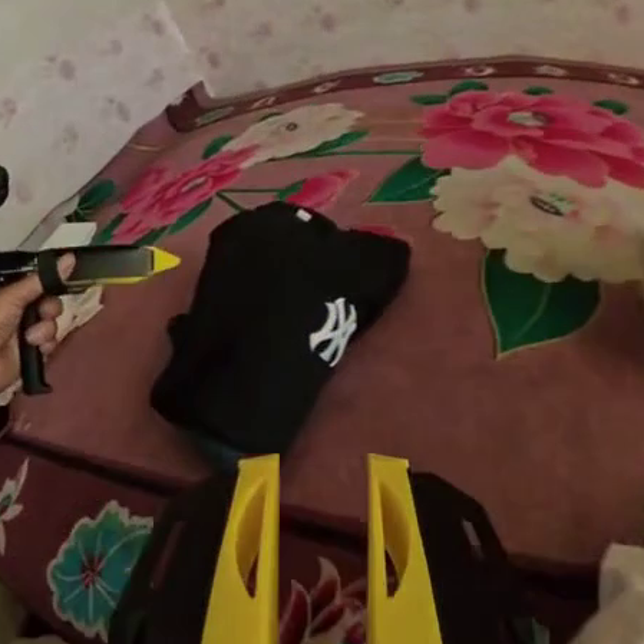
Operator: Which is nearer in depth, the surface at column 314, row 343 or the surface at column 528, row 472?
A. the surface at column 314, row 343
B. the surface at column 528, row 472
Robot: B.
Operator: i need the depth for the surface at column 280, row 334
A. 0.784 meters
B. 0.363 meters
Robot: B.
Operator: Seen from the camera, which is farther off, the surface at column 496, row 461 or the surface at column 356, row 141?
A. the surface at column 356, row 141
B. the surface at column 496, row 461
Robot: A.
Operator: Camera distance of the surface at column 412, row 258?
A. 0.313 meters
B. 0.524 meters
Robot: B.
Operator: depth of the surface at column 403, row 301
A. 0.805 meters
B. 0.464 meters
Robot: B.
